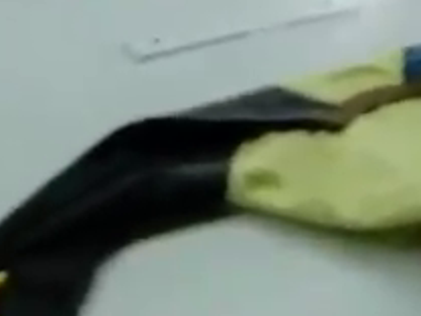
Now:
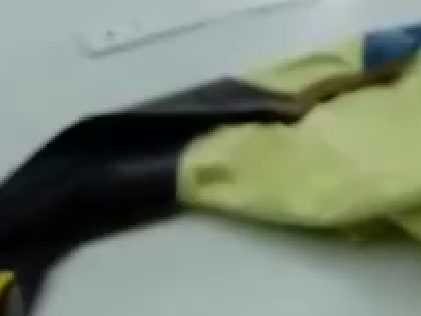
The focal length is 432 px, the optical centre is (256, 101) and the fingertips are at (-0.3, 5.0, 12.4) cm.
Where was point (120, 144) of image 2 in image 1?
[172, 148]
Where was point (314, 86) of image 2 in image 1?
[358, 96]
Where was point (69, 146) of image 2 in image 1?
[121, 148]
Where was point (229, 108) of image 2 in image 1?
[276, 116]
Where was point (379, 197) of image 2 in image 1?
out of view
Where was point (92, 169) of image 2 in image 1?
[143, 170]
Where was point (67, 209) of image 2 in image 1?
[118, 209]
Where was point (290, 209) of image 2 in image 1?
[335, 213]
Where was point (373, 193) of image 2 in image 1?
[415, 200]
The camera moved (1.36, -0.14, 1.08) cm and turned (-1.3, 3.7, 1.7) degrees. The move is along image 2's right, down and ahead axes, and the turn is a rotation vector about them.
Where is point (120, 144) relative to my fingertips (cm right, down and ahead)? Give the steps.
Same point in image 1: (172, 148)
Lens distortion: too large to triangulate
Depth ≈ 27.5 cm
Right of the camera ≈ -9.0 cm
Down from the camera ≈ 2.9 cm
Offset = (right, down, depth) - fingertips = (-9.0, 2.9, 27.5) - (-0.3, 5.0, 12.4) = (-8.7, -2.1, 15.1) cm
Would the fingertips close on that exact spot? no
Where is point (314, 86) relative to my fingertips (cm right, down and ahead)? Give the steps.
Same point in image 1: (358, 96)
Lens distortion: too large to triangulate
Depth ≈ 34.7 cm
Right of the camera = (x - centre x) · depth / focal length = (314 - 256) · 34.7 / 432 = 4.7 cm
Down from the camera = (y - centre y) · depth / focal length = (86 - 101) · 34.7 / 432 = -1.2 cm
Offset = (right, down, depth) - fingertips = (4.7, -1.2, 34.7) - (-0.3, 5.0, 12.4) = (5.0, -6.2, 22.3) cm
Would the fingertips close on that exact spot? no
